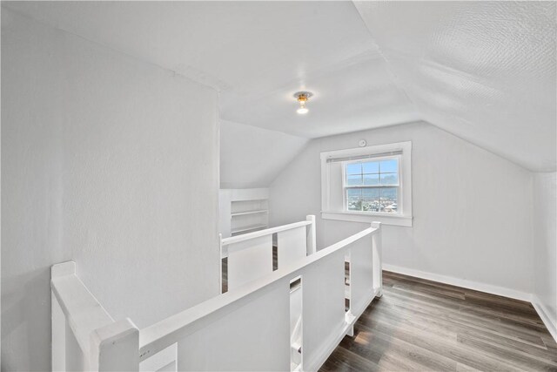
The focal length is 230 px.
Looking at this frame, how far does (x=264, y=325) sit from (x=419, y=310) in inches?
77.5

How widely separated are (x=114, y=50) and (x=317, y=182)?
3.29 m

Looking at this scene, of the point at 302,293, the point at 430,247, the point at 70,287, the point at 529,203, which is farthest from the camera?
the point at 430,247

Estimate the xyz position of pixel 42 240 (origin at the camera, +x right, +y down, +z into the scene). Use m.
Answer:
(-1.12, 0.26, 1.10)

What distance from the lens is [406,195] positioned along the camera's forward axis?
10.4 ft

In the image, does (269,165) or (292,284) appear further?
(269,165)

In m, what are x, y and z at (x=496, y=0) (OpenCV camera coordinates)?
(0.45, -0.38, 0.48)

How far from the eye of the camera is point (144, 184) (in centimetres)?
147

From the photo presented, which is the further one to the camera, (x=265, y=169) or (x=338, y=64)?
(x=265, y=169)

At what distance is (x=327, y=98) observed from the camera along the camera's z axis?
86.0 inches

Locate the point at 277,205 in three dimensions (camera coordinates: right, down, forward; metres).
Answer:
(-0.03, 0.39, 4.75)

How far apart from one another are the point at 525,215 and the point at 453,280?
1034 millimetres

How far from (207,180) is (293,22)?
1219mm

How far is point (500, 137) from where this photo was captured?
1.63 meters

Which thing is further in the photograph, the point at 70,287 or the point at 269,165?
the point at 269,165

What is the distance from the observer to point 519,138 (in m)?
1.42

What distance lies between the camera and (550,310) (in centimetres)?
195

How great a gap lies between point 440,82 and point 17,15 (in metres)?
2.06

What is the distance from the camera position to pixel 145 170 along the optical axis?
1481 mm

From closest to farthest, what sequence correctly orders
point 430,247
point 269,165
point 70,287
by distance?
point 70,287
point 430,247
point 269,165

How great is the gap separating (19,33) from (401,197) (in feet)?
12.3

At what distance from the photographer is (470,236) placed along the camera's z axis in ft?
8.95

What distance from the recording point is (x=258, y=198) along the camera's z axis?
15.5 feet
